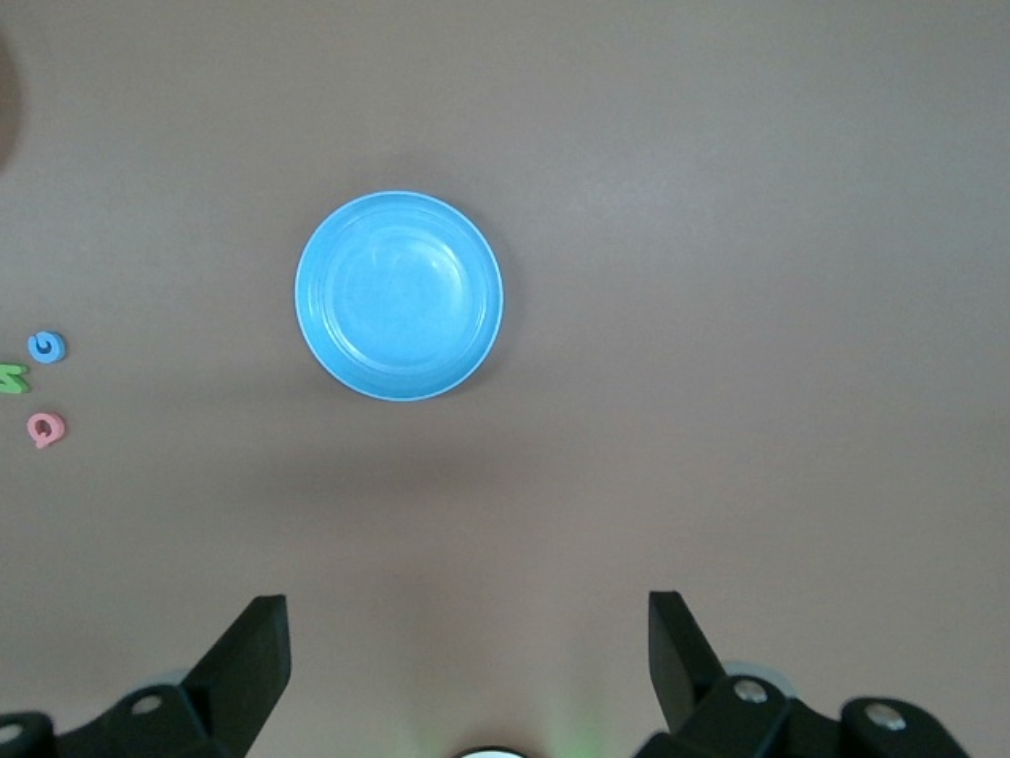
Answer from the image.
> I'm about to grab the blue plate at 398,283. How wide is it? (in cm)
19.7 cm
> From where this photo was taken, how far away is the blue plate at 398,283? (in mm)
595 mm
